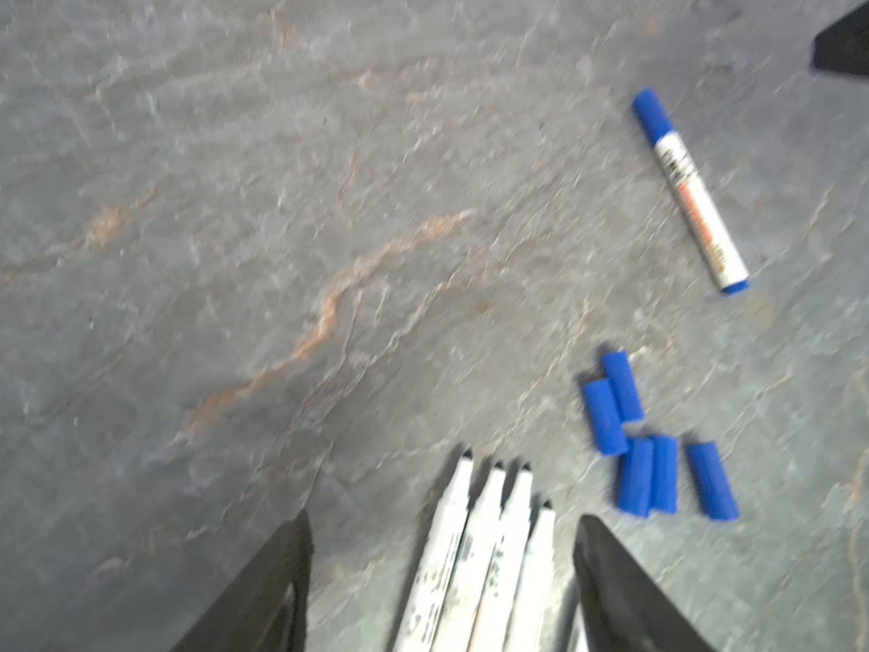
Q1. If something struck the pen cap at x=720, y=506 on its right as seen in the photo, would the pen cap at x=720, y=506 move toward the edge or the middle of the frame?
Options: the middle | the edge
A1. the middle

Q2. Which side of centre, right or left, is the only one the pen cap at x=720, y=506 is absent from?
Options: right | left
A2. left

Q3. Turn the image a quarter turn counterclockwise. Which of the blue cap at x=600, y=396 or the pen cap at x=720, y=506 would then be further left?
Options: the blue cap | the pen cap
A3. the blue cap

